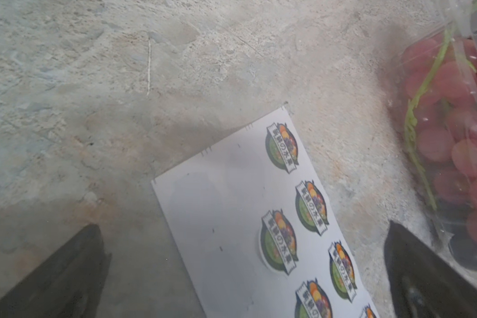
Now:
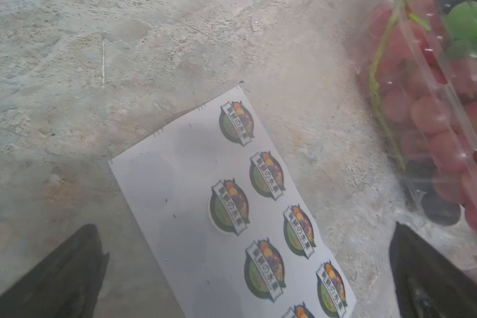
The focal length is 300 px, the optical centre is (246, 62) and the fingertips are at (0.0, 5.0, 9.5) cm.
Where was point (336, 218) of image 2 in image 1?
[372, 258]
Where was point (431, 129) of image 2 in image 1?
[475, 172]
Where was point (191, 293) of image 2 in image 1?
out of view
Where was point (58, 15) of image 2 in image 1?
[103, 5]
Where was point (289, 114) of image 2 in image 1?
[329, 142]
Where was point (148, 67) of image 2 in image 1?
[195, 76]
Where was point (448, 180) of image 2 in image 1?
out of view
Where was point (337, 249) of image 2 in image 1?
[374, 291]
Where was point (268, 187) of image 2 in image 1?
[313, 220]
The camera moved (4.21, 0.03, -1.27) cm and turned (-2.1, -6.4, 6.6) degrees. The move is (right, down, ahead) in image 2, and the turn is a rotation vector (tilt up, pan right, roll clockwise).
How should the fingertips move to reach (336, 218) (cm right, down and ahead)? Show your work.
Match in image 1: (372, 258)
Lens distortion: small
With the camera's turn undone = (372, 258) rotated by (2.1, 6.4, -6.6) degrees = (432, 236)
Disparity in x = 432 - 336 = 96 px
Pixels from centre = 432 - 246 = 186 px
Depth = (focal length * move right - pixels from centre * move ahead) / disparity = (300 * 4.21 - 186 * (-1.27)) / 96 = (1263 - (-236.22)) / 96 = 1499.22 / 96 = 15.6 cm
Right of the camera ≈ 4.7 cm
Down from the camera ≈ 7.6 cm
From the fingertips = (right, down, depth) - fingertips = (4.7, 7.6, 15.6) - (0.0, 5.0, 9.5) = (4.7, 2.6, 6.1) cm
Is that point where the fingertips would close? no
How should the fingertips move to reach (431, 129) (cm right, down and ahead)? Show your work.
Match in image 1: (475, 172)
Lens distortion: small
With the camera's turn undone = (475, 172) rotated by (2.1, 6.4, -6.6) degrees = (542, 139)
Disparity in x = 542 - 431 = 111 px
Pixels from centre = 542 - 246 = 296 px
Depth = (focal length * move right - pixels from centre * move ahead) / disparity = (300 * 4.21 - 296 * (-1.27)) / 111 = (1263 - (-375.92)) / 111 = 1638.92 / 111 = 14.8 cm
Right of the camera ≈ 9.2 cm
Down from the camera ≈ 3.1 cm
From the fingertips = (right, down, depth) - fingertips = (9.2, 3.1, 14.8) - (0.0, 5.0, 9.5) = (9.2, -1.9, 5.3) cm
Is that point where the fingertips would close? no
